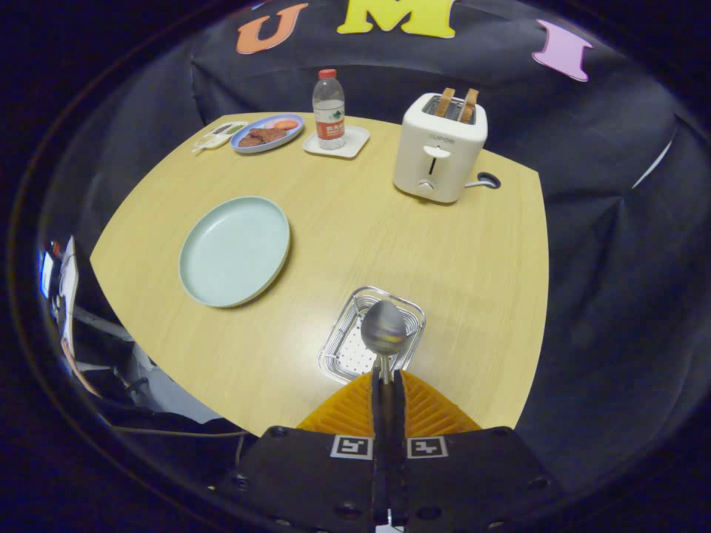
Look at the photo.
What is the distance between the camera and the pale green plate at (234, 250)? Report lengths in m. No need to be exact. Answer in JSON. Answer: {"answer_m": 0.35}
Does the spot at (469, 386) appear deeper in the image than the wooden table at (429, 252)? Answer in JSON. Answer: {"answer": false}
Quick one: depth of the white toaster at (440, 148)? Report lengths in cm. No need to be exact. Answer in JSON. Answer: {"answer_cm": 28}
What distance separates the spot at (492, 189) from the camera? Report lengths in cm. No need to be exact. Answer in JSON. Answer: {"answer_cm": 41}
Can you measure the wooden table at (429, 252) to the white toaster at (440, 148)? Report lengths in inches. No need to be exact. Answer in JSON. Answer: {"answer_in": 7}
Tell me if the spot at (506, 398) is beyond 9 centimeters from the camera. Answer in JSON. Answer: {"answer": true}
